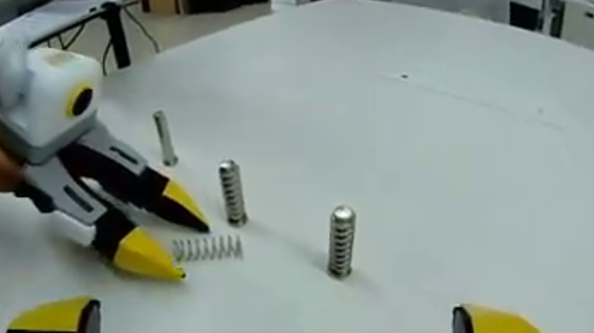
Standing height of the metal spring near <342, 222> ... 5.7 centimeters.
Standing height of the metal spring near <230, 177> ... 5.7 centimeters.
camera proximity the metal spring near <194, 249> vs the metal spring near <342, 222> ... The metal spring near <342, 222>.
